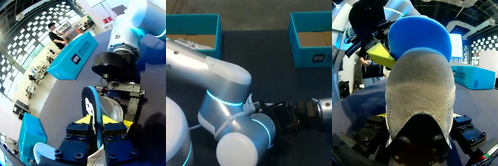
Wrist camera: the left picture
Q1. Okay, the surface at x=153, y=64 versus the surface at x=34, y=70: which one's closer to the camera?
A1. Closer: the surface at x=153, y=64

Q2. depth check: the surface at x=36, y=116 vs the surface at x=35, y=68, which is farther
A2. That's the surface at x=35, y=68.

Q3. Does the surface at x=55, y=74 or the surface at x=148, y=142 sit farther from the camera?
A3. It's the surface at x=55, y=74.

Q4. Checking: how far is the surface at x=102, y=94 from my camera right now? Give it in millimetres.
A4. That's 204 millimeters.

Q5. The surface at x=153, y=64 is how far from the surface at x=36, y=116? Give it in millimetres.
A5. About 4332 millimeters apart.

